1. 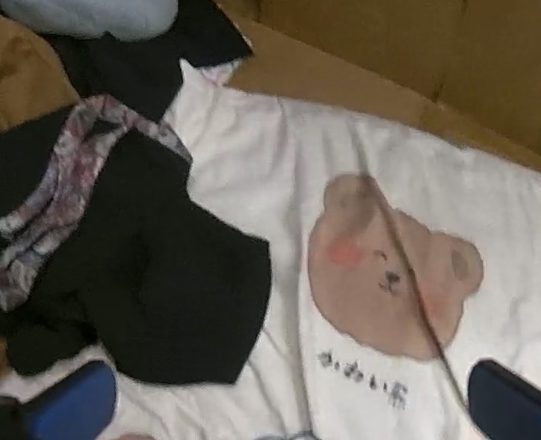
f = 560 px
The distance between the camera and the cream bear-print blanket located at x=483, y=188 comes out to 63.0cm.
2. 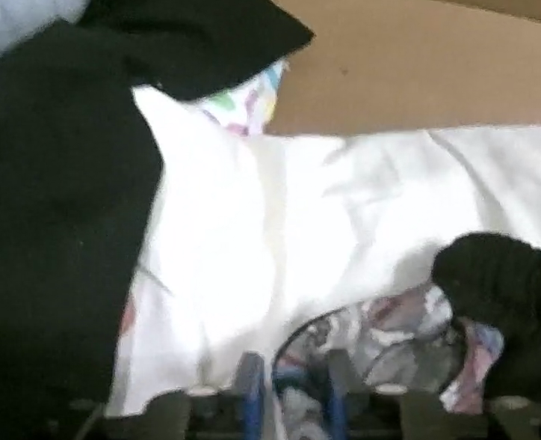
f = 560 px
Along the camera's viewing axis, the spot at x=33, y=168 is 16.8cm out.
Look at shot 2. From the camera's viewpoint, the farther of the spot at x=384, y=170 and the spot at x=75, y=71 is the spot at x=384, y=170.
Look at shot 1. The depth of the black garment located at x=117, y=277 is 51.7cm.
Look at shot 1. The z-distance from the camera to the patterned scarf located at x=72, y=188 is 51.4cm.
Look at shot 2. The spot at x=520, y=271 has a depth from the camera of 17.9cm.
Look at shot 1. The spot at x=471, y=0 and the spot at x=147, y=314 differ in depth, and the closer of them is the spot at x=147, y=314.
